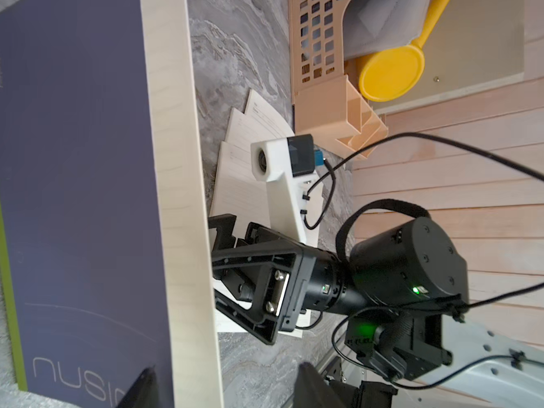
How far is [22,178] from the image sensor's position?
0.423 feet

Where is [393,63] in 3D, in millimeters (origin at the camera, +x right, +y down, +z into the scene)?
(184, -205, 480)

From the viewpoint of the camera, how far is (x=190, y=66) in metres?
0.085

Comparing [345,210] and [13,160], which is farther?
[345,210]

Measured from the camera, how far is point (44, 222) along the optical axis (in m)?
0.123

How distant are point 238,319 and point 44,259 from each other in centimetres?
11.9

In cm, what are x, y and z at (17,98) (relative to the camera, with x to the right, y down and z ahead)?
(-13.2, -5.2, 12.6)

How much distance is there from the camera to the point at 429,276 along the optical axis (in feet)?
0.693

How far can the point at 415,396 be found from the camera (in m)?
0.467

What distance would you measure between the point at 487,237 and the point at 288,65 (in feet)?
1.887

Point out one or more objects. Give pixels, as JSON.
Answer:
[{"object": "notebook", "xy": [80, 189]}]

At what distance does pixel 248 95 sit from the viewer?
396mm

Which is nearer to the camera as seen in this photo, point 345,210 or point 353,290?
point 353,290

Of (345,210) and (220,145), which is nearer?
(220,145)

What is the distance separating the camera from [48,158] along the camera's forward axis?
0.118m

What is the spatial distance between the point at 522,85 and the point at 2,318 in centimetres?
91.3

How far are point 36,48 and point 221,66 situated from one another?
255 millimetres

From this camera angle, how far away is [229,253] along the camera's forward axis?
18.4cm
